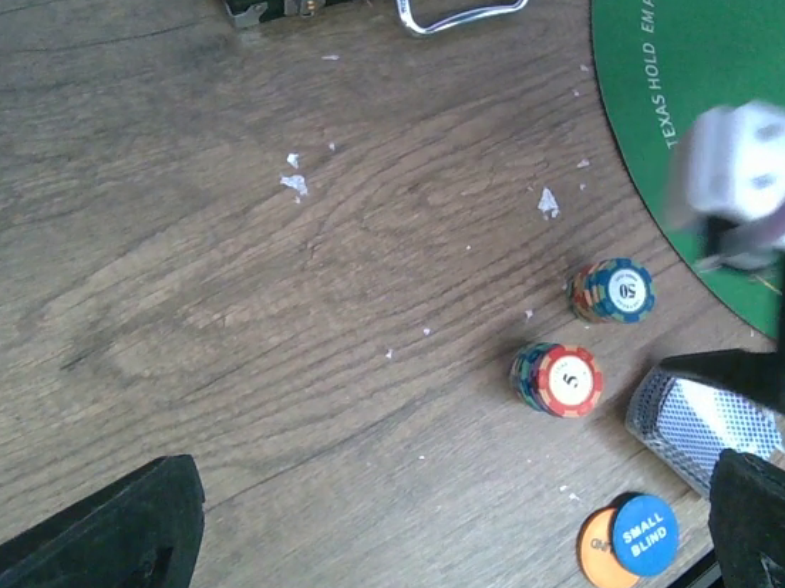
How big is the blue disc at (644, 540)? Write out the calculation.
True size ≈ 4.8 cm
Edges: (644, 494), (644, 575)
Size in pixels = 575 - 494 = 81 px
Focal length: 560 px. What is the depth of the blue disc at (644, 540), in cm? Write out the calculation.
Depth = focal length · true size / size in pixels = 560 · 4.8 / 81 = 33.2 cm
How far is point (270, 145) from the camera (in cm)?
32.5
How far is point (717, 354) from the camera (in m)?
0.246
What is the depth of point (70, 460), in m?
0.267
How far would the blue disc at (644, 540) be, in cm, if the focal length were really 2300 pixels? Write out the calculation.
Depth = focal length · true size / size in pixels = 2300 · 4.8 / 81 = 136.3 cm
